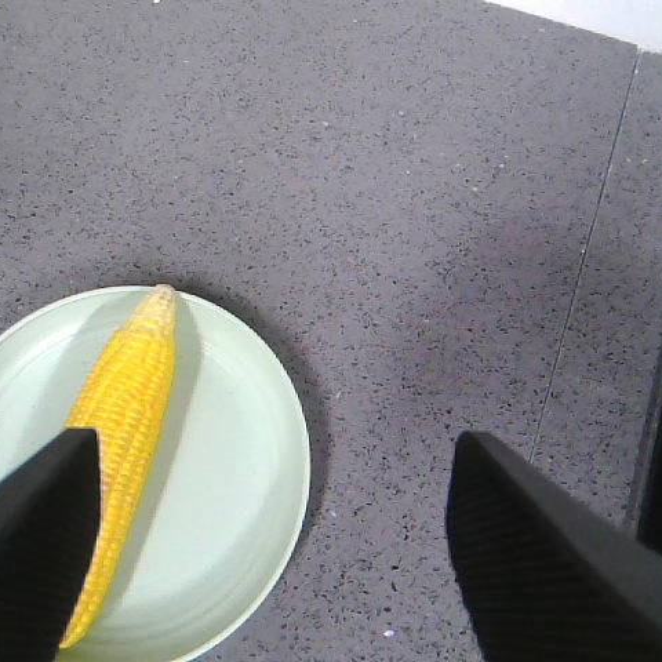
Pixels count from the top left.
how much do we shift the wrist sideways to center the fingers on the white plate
29 mm left
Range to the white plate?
353 mm
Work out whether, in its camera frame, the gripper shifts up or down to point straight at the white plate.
down
